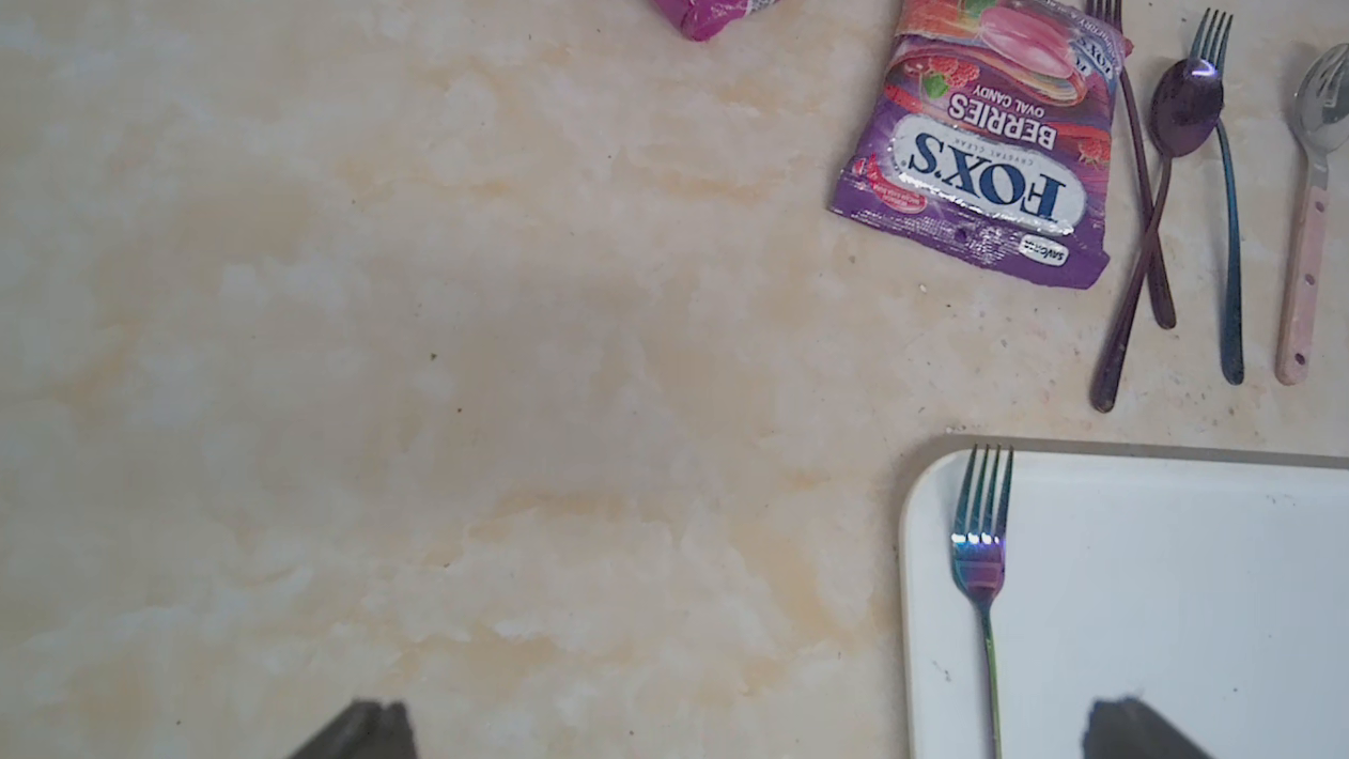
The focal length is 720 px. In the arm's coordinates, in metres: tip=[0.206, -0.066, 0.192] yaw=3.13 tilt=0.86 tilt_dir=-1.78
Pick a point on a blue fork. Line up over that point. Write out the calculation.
Blue fork: at (989, 474)
Spot straight below the gripper: (608, 636)
Gap right in the picture ≈ 0.153 m
Gap up in the picture ≈ 0.057 m
Picture right, in the arm's axes = (cos(yaw), sin(yaw)) = (cos(3.13), sin(3.13)) = (-1.000, 0.012)
Picture up, in the arm's axes = (-sin(yaw), cos(yaw)) = (-0.012, -1.000)
Move = gap right × picture right + gap up × picture up = 0.153 × (-1.000, 0.012) + 0.057 × (-0.012, -1.000) = (-0.154, -0.055) m
Target = tip + move = (0.206, -0.066) + (-0.154, -0.055) = (0.052, -0.121) m
Length of the move = √((-0.154)² + (-0.055)²) = 0.164 m
Lined up to begin with (within 0.02 m)? 0.164 ≥ 0.02, so no
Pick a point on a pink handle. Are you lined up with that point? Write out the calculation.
Pink handle: at (1309, 237)
Spot straight below the gripper: (608, 636)
Gap right in the picture ≈ 0.362 m
Gap up in the picture ≈ 0.179 m
Picture right, in the arm's axes = (cos(yaw), sin(yaw)) = (cos(3.13), sin(3.13)) = (-1.000, 0.012)
Picture up, in the arm's axes = (-sin(yaw), cos(yaw)) = (-0.012, -1.000)
Move = gap right × picture right + gap up × picture up = 0.362 × (-1.000, 0.012) + 0.179 × (-0.012, -1.000) = (-0.364, -0.175) m
Target = tip + move = (0.206, -0.066) + (-0.364, -0.175) = (-0.158, -0.241) m
Length of the move = √((-0.364)² + (-0.175)²) = 0.404 m
Lined up (within 0.02 m)? 0.404 ≥ 0.02, so no
